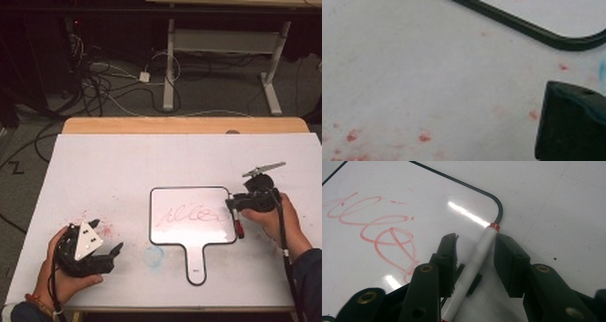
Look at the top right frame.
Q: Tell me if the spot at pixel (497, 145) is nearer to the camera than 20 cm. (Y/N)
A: Y.
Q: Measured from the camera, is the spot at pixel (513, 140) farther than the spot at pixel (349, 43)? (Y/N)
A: N.
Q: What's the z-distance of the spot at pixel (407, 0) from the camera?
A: About 21.2 cm.
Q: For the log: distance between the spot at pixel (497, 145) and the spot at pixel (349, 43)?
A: About 9.9 cm.
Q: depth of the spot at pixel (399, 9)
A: About 20.7 cm.
